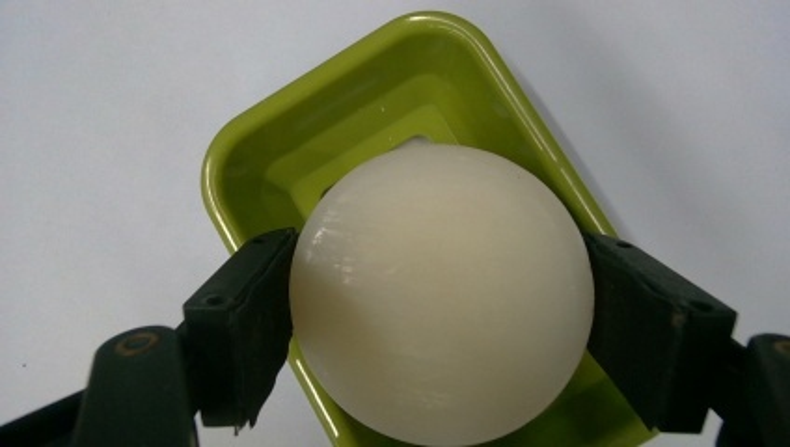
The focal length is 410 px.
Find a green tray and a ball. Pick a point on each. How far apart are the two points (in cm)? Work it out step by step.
Green tray: at (418, 82), depth ~ 12.9 cm
Ball: at (442, 276), depth ~ 7.7 cm
Difference in the image plane ~ 5.5 cm
Depth difference = 12.9 - 7.7 = 5.2 cm
Distance = sqrt(difference in the image plane**2 + depth difference**2) = sqrt(5.5**2 + 5.2**2) = 7.6 cm
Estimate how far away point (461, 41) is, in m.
0.110
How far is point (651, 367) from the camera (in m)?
0.068
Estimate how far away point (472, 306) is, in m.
0.076
